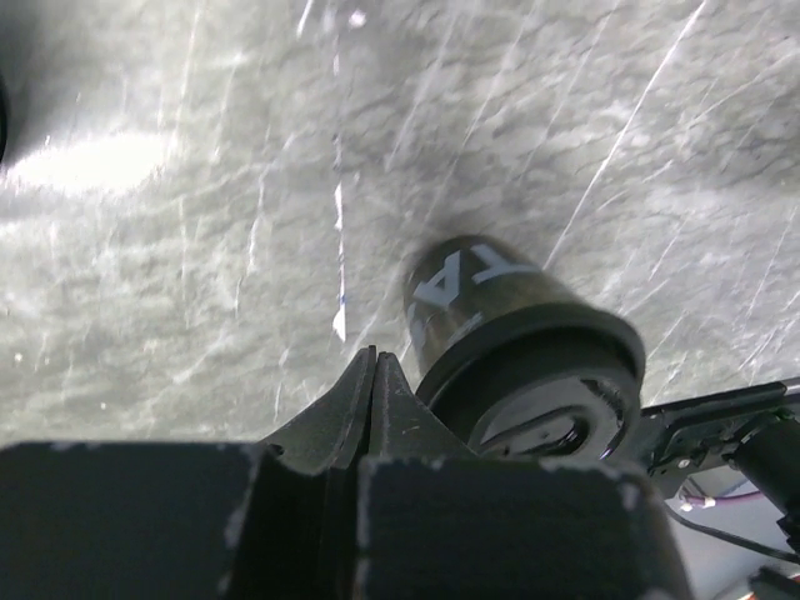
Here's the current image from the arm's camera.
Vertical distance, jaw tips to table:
97 mm
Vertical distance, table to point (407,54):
0 mm
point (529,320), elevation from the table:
98 mm
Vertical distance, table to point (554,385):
114 mm
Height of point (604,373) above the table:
113 mm
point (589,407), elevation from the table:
112 mm
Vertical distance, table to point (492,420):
114 mm
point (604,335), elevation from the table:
102 mm
